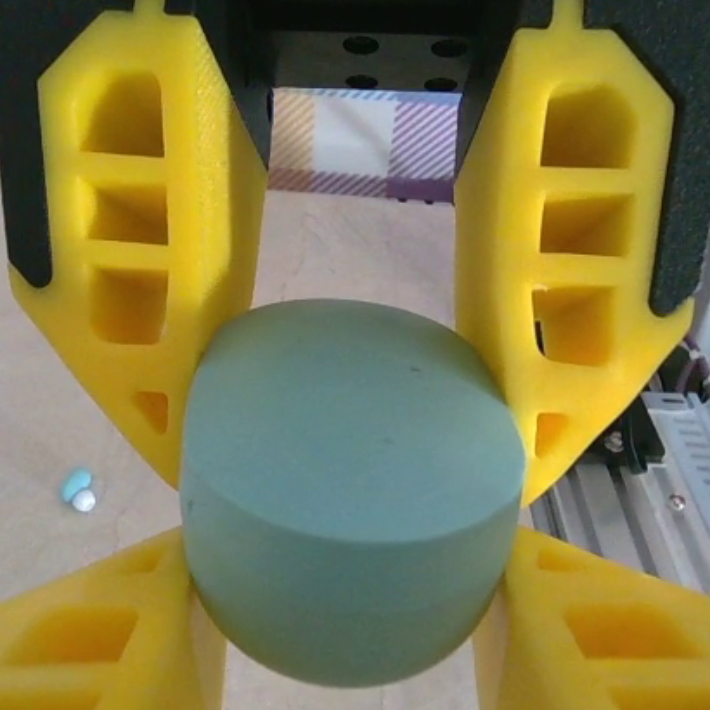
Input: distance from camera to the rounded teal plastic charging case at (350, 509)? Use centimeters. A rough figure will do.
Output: 7
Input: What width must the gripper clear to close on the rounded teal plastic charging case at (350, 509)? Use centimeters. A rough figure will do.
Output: 4
